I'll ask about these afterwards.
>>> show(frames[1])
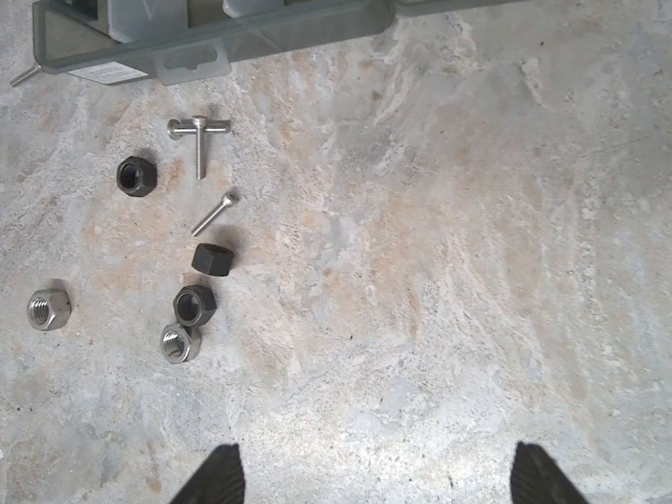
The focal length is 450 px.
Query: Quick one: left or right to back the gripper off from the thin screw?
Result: right
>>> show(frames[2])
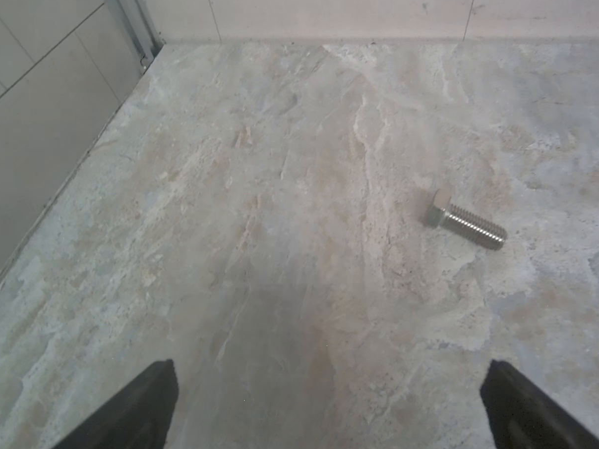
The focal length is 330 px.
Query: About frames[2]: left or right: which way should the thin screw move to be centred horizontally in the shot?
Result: left
